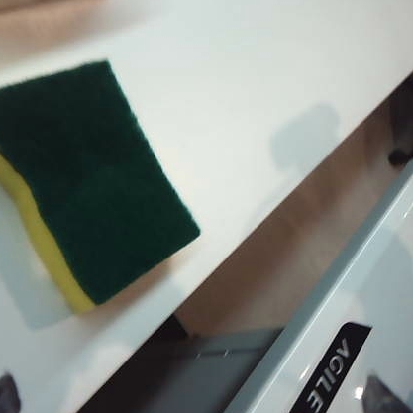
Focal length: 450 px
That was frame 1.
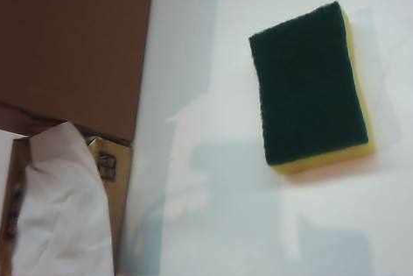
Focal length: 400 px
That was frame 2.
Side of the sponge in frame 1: left.
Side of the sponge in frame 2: right.
